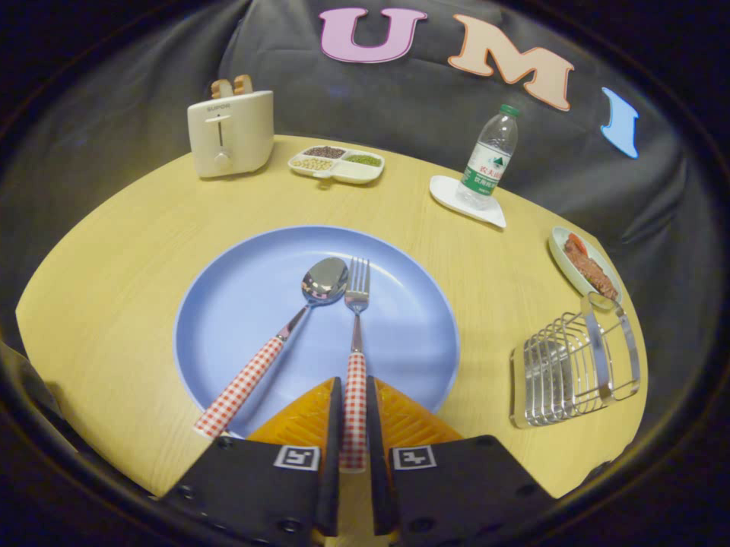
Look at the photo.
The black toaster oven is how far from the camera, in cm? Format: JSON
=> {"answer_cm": null}
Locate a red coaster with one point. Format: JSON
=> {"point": null}
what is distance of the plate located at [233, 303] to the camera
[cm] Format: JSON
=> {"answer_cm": 18.3}
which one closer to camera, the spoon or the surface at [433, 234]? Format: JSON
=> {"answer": "spoon"}
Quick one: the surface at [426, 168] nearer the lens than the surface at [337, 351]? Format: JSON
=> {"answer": false}
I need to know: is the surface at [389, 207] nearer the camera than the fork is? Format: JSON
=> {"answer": false}
